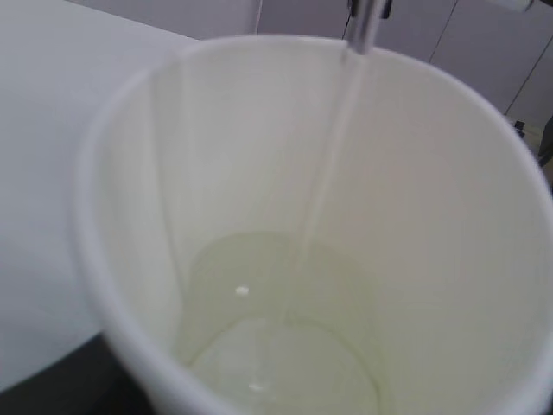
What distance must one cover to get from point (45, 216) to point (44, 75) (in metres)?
0.190

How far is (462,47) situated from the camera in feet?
5.779

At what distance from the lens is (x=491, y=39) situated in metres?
1.732

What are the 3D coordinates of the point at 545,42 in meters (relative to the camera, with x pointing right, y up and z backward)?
(1.086, 0.608, -1.730)

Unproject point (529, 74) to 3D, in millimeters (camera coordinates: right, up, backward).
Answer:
(1069, 502, -1815)

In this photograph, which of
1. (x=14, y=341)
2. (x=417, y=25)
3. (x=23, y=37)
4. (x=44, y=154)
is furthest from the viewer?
(x=417, y=25)

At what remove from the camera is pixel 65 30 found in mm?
465

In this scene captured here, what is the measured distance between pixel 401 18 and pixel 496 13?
360 millimetres

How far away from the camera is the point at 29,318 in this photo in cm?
20.8

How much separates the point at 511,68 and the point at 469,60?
0.617 ft

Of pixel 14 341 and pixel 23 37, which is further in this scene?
pixel 23 37

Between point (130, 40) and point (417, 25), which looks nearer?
point (130, 40)

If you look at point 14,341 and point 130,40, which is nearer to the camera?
point 14,341

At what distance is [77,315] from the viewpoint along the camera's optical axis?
8.42 inches

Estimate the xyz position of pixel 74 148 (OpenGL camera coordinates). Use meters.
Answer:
(-0.150, 0.033, -0.318)

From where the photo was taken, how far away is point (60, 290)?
8.78 inches

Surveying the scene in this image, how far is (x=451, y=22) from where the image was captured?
1.699 metres

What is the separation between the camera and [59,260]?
23.7 centimetres

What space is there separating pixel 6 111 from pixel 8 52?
4.18 inches

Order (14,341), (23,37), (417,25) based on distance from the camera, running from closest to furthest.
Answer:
1. (14,341)
2. (23,37)
3. (417,25)

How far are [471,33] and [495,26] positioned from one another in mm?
90

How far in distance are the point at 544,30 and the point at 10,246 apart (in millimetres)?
2013

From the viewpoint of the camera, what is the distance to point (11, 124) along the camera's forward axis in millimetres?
322
